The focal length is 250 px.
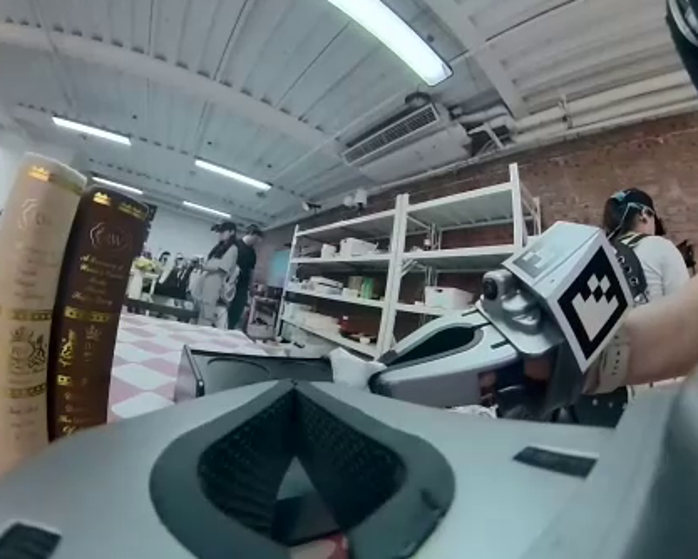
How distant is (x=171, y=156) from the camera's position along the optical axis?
11.437 ft

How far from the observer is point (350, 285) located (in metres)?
3.184

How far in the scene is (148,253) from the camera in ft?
14.065

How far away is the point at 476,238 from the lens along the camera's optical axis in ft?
8.093

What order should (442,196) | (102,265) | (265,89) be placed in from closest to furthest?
(102,265) < (265,89) < (442,196)

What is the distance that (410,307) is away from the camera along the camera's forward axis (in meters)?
2.151

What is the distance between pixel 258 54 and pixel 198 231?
4.248 metres

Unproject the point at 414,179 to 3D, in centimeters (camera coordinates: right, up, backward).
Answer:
(86.8, 125.5, -310.1)

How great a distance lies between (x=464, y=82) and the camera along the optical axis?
73.93 inches

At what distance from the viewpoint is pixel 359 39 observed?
4.998 ft

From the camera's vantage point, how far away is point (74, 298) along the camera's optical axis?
107 mm

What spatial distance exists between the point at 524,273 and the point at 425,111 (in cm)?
247.5

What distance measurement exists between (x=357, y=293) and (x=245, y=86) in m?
2.652

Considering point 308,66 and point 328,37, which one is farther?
point 308,66

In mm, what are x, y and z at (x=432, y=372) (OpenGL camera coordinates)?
(59, -65, -174)

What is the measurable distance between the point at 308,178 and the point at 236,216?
2009 mm

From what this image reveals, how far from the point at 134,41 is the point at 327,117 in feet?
7.451

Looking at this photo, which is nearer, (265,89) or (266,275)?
(265,89)

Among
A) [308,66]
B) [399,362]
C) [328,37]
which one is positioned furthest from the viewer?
[308,66]

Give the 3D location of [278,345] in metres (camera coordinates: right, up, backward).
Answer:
(-0.875, -0.862, -3.117)

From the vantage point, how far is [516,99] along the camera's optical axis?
182.1 cm

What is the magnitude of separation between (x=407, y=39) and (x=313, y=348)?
9.919ft

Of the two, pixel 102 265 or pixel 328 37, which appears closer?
pixel 102 265
